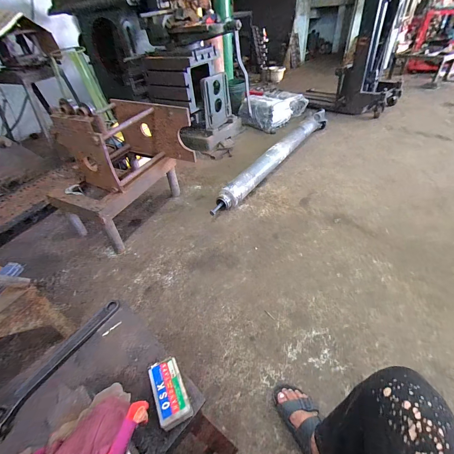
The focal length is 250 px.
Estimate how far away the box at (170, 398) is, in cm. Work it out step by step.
Edge pixels: (157, 362), (178, 424)
Physical size ~ 13.3 cm
Apparent size = sqrt((178 - 157)**2 + (424 - 362)**2) = 65 px
Depth = focal length * physical size / apparent size = 250 * 13.3 / 65 = 51.2 cm
